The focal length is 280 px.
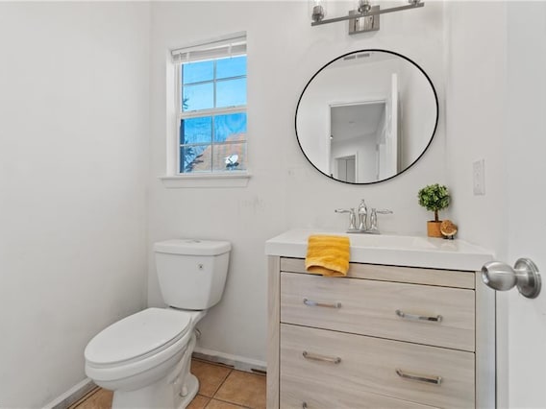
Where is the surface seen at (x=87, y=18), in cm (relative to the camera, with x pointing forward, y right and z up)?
(149, -101, 101)

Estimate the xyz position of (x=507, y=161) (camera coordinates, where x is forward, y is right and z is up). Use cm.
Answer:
(45, 38, 7)

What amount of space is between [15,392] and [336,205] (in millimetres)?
1704

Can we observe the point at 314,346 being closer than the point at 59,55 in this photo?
Yes

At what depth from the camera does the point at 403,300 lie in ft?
3.16

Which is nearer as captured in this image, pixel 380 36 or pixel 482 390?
pixel 482 390

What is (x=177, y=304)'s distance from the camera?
1.58 metres

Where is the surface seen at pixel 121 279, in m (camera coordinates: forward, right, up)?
(1.71, -0.94, -0.47)

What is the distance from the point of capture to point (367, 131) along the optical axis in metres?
1.49

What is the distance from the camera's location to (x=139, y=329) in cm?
126

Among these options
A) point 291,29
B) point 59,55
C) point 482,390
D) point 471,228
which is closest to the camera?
point 482,390

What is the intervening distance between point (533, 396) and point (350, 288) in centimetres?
64

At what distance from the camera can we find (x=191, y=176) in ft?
5.86

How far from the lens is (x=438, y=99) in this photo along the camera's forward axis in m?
1.37

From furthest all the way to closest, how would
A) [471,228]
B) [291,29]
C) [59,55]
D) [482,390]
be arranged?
[291,29] → [59,55] → [471,228] → [482,390]

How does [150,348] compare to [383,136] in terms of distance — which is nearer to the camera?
[150,348]

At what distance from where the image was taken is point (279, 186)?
5.33ft

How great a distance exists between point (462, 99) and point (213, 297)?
1554 millimetres

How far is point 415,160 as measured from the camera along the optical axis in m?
1.40

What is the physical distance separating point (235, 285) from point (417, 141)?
1.31m

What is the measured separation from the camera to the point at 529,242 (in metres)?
0.41

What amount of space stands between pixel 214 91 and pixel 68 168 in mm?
1001

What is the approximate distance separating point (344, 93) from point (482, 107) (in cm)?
70
